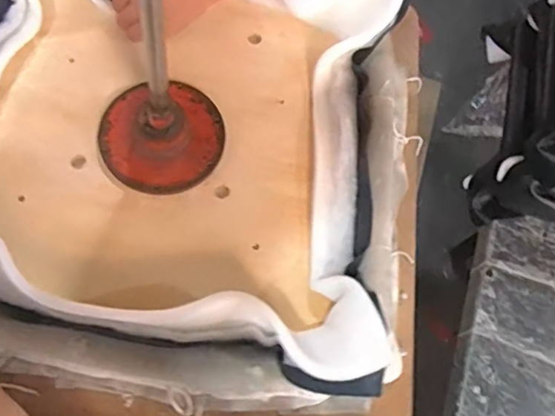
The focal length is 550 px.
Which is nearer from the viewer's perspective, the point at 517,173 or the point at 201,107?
the point at 201,107

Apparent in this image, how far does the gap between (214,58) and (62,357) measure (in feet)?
1.27

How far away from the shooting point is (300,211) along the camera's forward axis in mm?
635

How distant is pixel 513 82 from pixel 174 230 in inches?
32.77

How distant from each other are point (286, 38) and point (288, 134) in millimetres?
147

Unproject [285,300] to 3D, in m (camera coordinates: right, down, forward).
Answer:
(0.007, 0.101, 0.606)

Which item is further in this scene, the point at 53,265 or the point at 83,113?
the point at 83,113

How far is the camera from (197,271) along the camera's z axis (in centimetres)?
59.7

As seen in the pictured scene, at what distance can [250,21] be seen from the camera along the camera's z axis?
0.71m

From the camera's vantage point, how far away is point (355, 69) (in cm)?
68.1

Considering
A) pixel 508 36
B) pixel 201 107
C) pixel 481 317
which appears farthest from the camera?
pixel 508 36

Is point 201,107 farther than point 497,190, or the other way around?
point 497,190

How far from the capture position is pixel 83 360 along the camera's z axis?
1.740 ft

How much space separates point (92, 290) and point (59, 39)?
0.33m

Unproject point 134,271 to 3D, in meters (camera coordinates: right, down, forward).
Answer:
(-0.155, 0.068, 0.580)

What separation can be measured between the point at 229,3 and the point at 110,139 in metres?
0.24

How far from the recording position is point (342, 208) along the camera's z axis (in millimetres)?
632

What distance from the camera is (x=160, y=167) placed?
61.0cm

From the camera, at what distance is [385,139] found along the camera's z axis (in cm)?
66.1

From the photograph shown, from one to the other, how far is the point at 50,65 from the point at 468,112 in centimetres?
91.7

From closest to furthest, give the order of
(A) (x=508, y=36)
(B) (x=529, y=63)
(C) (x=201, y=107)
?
1. (C) (x=201, y=107)
2. (B) (x=529, y=63)
3. (A) (x=508, y=36)

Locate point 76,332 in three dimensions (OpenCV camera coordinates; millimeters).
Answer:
(-196, 121, 517)

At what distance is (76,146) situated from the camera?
2.043ft
